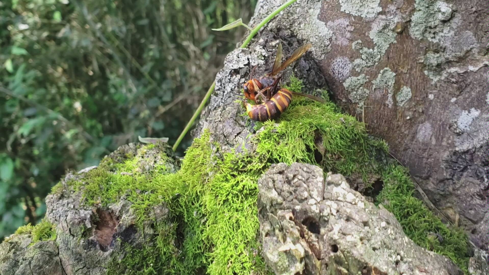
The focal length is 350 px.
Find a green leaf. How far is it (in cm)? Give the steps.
Pixel: (231, 25)
Opposite edges: (212, 29), (242, 21)
Span in pixels = sqrt((242 - 212)**2 + (29 - 21)**2) = 31 px
True span ~ 1.6 cm
Depth = focal length * true span / span in pixels = 350 * 1.6 / 31 = 18.1 cm
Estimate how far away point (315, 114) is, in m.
0.169
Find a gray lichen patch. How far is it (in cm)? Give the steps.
Pixel: (379, 40)
Opposite edges: (357, 71), (395, 13)
Span in pixels = sqrt((395 - 357)**2 + (71 - 13)**2) = 69 px
True span ~ 3.3 cm
Depth = focal length * true span / span in pixels = 350 * 3.3 / 69 = 16.7 cm
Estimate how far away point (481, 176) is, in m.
0.152
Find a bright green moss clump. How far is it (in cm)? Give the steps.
Pixel: (38, 231)
Opposite edges: (5, 239), (55, 232)
Span in pixels = sqrt((55 - 5)**2 + (239 - 232)**2) = 50 px
True span ~ 2.3 cm
Depth = focal length * true span / span in pixels = 350 * 2.3 / 50 = 16.1 cm
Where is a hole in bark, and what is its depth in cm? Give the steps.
Pixel: (105, 228)
Opposite edges: (103, 251), (106, 211)
Span in pixels = sqrt((106 - 103)**2 + (251 - 211)**2) = 40 px
True span ~ 1.8 cm
Depth = focal length * true span / span in pixels = 350 * 1.8 / 40 = 15.8 cm
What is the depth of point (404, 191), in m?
0.162
